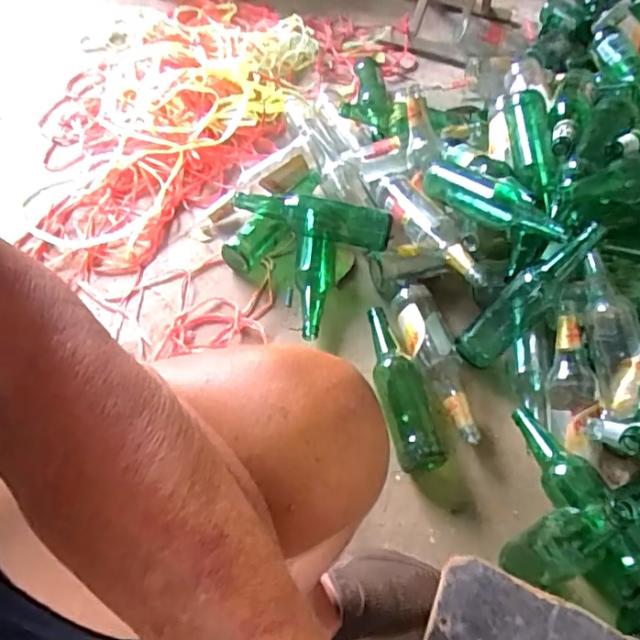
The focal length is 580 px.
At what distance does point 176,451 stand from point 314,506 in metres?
0.078

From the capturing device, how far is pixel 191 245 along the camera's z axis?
1.058 meters

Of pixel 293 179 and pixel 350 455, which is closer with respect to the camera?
pixel 350 455

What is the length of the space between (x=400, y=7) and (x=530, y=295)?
1153 mm

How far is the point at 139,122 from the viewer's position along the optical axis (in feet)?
4.037

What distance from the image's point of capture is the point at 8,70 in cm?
151.0

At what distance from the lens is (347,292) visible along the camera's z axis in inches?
40.27

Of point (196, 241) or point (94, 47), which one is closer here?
point (196, 241)

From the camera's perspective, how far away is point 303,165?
1062 mm

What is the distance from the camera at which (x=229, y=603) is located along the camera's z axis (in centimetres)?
20.8

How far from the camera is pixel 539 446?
77.5 cm

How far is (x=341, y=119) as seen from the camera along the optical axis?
118.5 cm

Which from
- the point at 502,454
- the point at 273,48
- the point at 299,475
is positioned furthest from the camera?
the point at 273,48

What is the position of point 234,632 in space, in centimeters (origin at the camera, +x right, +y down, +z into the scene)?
(-3.1, 11.1, 20.5)

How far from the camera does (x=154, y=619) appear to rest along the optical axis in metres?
0.211

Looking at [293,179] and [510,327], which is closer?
[510,327]

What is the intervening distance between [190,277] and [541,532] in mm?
692

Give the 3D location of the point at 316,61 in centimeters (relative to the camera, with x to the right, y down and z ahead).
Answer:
(-0.8, -64.7, 144.4)

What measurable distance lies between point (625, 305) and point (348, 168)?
0.528 metres

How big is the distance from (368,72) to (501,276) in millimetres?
637

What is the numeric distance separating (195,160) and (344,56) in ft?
1.964

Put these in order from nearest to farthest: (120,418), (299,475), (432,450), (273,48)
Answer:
(120,418) < (299,475) < (432,450) < (273,48)

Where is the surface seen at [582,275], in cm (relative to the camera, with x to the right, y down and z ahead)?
(41.6, -7.0, 91.2)
